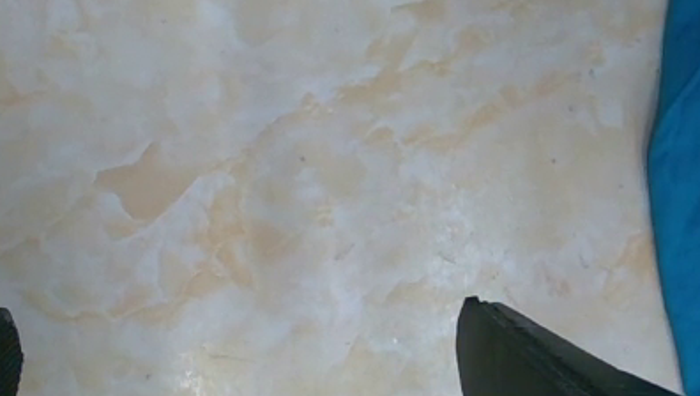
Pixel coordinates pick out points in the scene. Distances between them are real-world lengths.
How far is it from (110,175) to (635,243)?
0.244m

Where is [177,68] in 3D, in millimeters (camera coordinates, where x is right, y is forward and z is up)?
(-75, 324, 56)

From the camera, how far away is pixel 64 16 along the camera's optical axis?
312mm

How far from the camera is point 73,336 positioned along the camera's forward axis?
0.309 metres

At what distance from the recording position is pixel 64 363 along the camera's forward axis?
1.010 ft

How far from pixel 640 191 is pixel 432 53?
120mm

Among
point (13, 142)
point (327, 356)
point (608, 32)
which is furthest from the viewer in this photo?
point (608, 32)

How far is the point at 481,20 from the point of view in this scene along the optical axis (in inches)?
14.20

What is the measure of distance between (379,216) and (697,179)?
0.156 meters

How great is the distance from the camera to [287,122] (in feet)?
1.102

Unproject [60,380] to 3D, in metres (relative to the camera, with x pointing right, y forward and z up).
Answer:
(-0.122, 0.307, -0.077)

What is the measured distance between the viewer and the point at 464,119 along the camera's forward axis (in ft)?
1.172

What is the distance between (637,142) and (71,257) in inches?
10.42

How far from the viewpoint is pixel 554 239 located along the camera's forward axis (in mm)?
367

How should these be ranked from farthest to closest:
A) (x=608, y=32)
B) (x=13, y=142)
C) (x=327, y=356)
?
(x=608, y=32) → (x=327, y=356) → (x=13, y=142)

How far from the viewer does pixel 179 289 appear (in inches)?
12.66

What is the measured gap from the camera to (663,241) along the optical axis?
0.379m

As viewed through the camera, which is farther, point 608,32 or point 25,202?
point 608,32

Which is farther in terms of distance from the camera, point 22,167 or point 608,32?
point 608,32

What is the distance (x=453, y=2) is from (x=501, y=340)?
0.836 feet

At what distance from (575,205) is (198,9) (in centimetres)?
19.4

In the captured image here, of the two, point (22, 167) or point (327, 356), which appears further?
point (327, 356)

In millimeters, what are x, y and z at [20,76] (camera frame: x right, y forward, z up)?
(-138, 307, 51)
